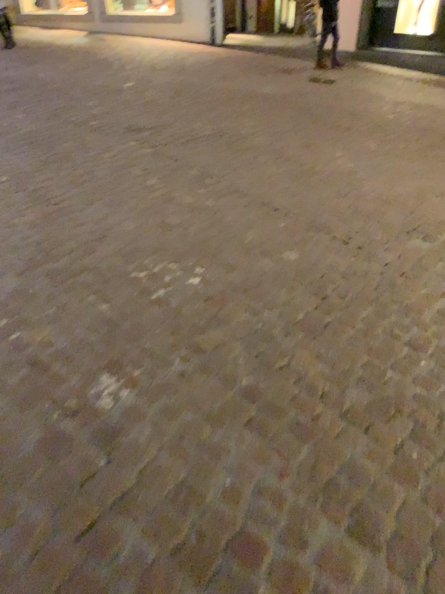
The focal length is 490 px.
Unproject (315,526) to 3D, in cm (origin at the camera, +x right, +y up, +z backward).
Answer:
(26, -66, -137)

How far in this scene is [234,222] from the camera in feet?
10.5

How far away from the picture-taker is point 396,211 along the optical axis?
375 cm

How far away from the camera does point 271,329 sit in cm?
219

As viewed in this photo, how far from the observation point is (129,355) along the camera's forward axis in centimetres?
195

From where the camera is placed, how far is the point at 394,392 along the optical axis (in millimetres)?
1909

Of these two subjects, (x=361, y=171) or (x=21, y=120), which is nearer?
(x=361, y=171)

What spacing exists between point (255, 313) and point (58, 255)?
3.63 feet

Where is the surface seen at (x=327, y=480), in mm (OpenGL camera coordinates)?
(325, -585, -1509)

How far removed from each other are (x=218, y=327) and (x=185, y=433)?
0.64 m

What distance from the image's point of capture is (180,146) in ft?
15.1

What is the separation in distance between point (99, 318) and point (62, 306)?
0.63 feet

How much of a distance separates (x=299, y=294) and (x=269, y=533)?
1355mm

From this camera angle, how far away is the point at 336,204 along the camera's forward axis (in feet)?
12.3

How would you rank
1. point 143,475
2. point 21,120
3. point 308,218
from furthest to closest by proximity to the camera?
point 21,120 > point 308,218 > point 143,475

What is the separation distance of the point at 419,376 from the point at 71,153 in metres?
3.30

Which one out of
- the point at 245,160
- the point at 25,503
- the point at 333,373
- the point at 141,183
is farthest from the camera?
the point at 245,160

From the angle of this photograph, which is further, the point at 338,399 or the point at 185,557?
the point at 338,399

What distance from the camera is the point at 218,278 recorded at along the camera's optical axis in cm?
255

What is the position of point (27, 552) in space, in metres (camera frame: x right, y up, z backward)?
(-0.49, -0.66, -1.23)

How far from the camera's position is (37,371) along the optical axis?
181 cm

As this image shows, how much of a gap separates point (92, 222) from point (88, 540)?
2.07 metres
